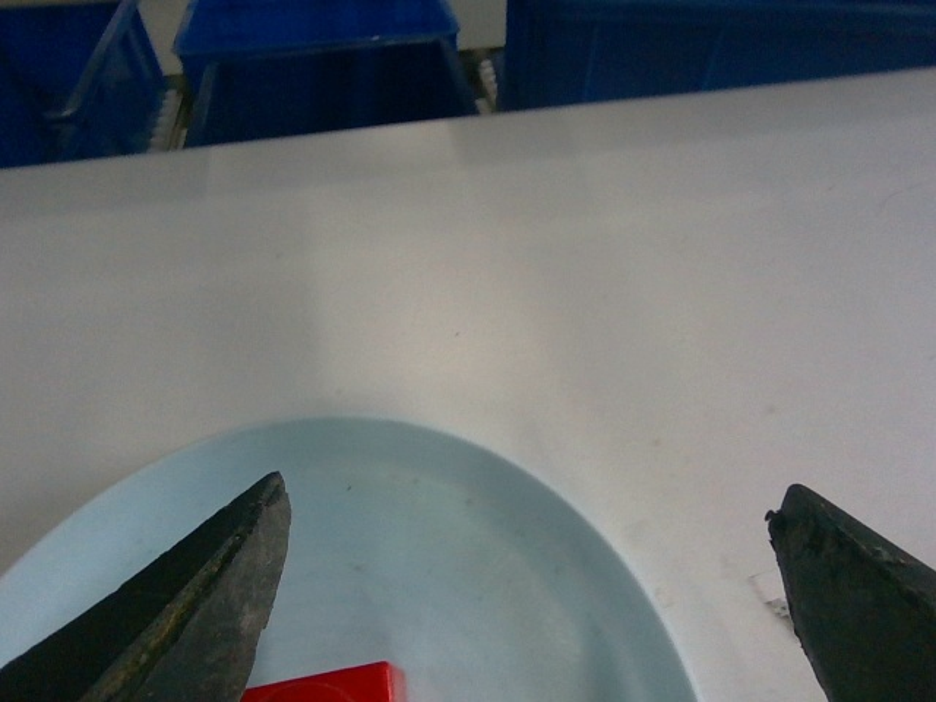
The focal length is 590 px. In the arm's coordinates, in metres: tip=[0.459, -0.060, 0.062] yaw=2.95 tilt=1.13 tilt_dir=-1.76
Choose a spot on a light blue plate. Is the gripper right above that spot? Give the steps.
Light blue plate: at (439, 557)
Where the gripper would land: (512, 590)
Error right in the picture ≈ -0.020 m
Error up in the picture ≈ 0.008 m
Picture right, in the arm's axes = (cos(yaw), sin(yaw)) = (cos(2.95), sin(2.95)) = (-0.982, 0.190)
Picture up, in the arm's axes = (-sin(yaw), cos(yaw)) = (-0.190, -0.982)
Move = error right * picture right + error up * picture up = -0.020 * (-0.982, 0.190) + 0.008 * (-0.190, -0.982) = (0.018, -0.012) m
Target = tip + move = (0.459, -0.060) + (0.018, -0.012) = (0.477, -0.072) m
Distance to move = sqrt(0.018^2 + (-0.012)^2) = 0.022 m
Lined up (within 0.02 m)? 0.022 >= 0.02, so no
